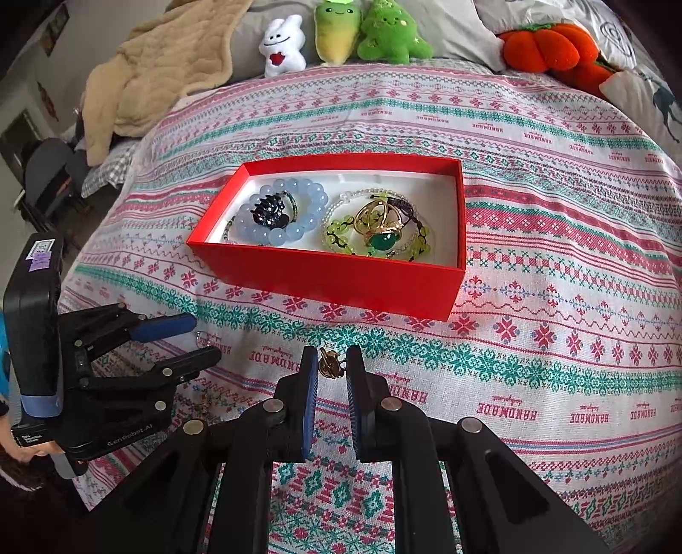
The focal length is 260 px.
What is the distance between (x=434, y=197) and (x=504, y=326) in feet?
0.30

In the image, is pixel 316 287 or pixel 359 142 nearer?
pixel 316 287

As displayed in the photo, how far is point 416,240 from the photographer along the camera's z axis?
0.471 feet

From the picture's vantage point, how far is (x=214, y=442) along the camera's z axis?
2.46 inches

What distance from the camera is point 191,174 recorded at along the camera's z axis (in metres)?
0.31

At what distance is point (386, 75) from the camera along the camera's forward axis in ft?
0.95

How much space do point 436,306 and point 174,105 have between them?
0.76 m

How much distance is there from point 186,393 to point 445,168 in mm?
246

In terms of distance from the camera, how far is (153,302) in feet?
0.67

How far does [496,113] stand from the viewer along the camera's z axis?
232 millimetres

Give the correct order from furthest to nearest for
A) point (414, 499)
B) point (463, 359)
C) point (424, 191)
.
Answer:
point (424, 191) → point (463, 359) → point (414, 499)

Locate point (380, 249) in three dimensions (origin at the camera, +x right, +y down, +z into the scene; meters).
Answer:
(0.026, -0.021, 0.144)

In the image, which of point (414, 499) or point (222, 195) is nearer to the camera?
point (414, 499)

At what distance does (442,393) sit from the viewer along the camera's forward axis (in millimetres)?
126

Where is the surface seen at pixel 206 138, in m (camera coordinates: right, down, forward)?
(-0.233, -0.274, 0.384)

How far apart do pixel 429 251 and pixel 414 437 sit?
3.99 inches

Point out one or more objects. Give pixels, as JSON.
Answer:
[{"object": "pale blue bead bracelet", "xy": [298, 212]}]

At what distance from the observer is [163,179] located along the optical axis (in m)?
0.35
